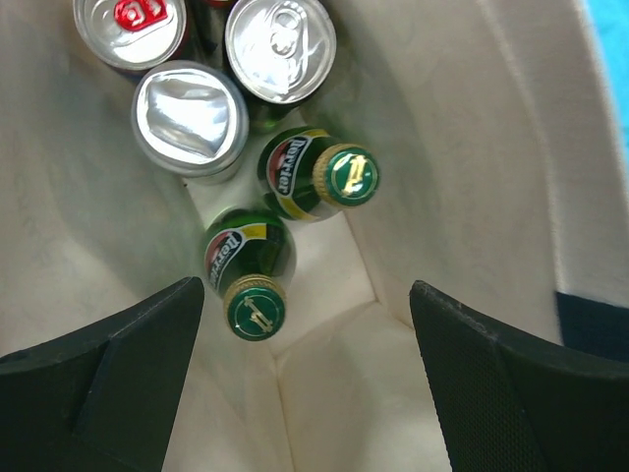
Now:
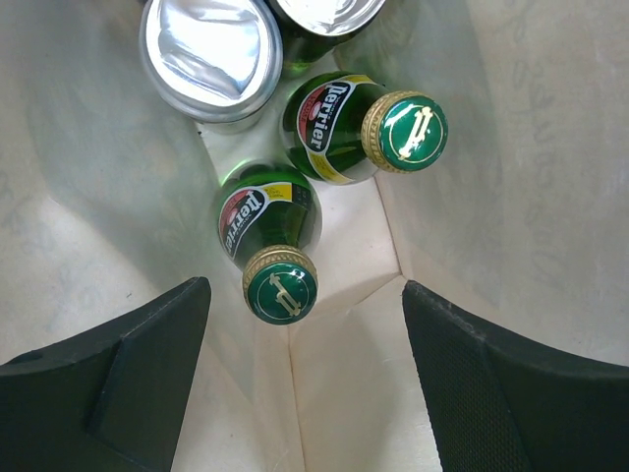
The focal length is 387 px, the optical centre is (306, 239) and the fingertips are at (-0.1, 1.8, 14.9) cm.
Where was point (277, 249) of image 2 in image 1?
[250, 277]
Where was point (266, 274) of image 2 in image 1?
[241, 298]
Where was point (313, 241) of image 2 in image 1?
[286, 273]
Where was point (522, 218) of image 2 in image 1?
[459, 238]
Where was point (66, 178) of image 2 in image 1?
[81, 223]
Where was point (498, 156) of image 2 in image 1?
[435, 189]
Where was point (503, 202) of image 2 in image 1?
[445, 226]
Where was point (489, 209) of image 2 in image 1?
[436, 234]
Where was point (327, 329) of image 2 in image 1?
[311, 356]
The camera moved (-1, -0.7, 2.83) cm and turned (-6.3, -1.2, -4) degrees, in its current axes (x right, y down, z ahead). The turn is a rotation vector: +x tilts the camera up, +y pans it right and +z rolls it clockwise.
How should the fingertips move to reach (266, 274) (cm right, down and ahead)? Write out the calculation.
Match in image 1: (241, 298)
Lens distortion: small
Corrected for the turn = (241, 298) rotated by (6.3, 1.2, 4) degrees = (247, 251)
Shift in y = 251 − 274 = -23 px
Pixels from centre = 251 − 239 = 12 px
Depth = (focal length × move down − pixels from centre × move ahead) ÷ shift = (387 × (-0.7) − 12 × 2.83) ÷ (-23) = (-270.9 − 33.96) ÷ (-23) = -304.86 ÷ (-23) = 13.3 cm
Right of the camera = (x − centre x) × depth ÷ focal length = (266 − 306) × 13.3 ÷ 387 = -1.4 cm
Down from the camera = (y − centre y) × depth ÷ focal length = (274 − 239) × 13.3 ÷ 387 = 1.2 cm
From the fingertips = (right, down, depth) − fingertips = (-1.4, 1.2, 13.3) − (-0.1, 1.8, 14.9) = (-1.3, -0.6, -1.6) cm
Would the fingertips close on that exact spot? maybe
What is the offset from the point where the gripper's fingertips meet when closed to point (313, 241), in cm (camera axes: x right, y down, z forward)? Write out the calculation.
Match in image 1: (286, 273)
Lens distortion: small, but the parallax is too slight for a reliable depth
Depth by eye ≈ 20.2 cm
Right of the camera = (x − centre x) × depth ÷ focal length = (313 − 306) × 20.2 ÷ 387 = 0.4 cm
Down from the camera = (y − centre y) × depth ÷ focal length = (241 − 239) × 20.2 ÷ 387 = 0.1 cm
From the fingertips = (right, down, depth) − fingertips = (0.4, 0.1, 20.2) − (-0.1, 1.8, 14.9) = (0.5, -1.7, 5.3) cm
Would the fingertips close on that exact spot? no
